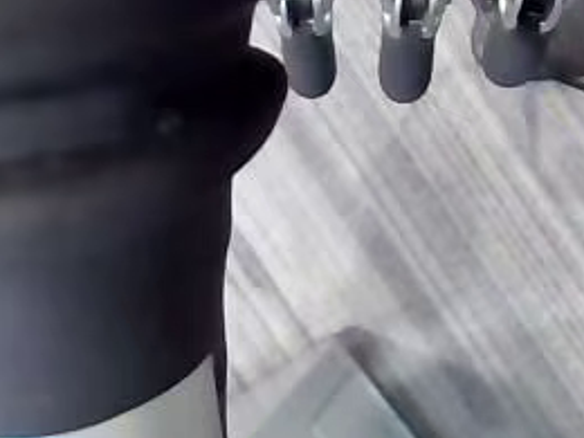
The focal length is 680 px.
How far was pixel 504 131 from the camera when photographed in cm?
54.4

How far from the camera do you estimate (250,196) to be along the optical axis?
69.2cm

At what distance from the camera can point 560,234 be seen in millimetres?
553

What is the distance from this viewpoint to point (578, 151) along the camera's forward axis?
0.521 m

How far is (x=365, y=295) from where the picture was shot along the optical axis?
0.667 metres

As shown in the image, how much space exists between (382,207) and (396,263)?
5.6 centimetres

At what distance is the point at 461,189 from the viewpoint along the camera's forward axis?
580 mm

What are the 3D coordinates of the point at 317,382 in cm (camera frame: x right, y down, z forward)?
(2.3, 13.5, 58.8)

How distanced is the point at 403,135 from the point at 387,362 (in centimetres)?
23.0

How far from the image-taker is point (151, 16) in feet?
0.162

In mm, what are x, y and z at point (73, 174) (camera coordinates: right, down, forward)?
(-17, -4, 55)

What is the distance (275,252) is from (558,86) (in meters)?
0.325

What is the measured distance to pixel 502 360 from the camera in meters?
0.621

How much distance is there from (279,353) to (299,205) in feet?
0.567

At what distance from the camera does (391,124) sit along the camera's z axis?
59.0cm

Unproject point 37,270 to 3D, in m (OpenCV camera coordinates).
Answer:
(-0.020, 0.004, 0.058)

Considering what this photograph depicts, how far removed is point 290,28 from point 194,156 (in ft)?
0.360
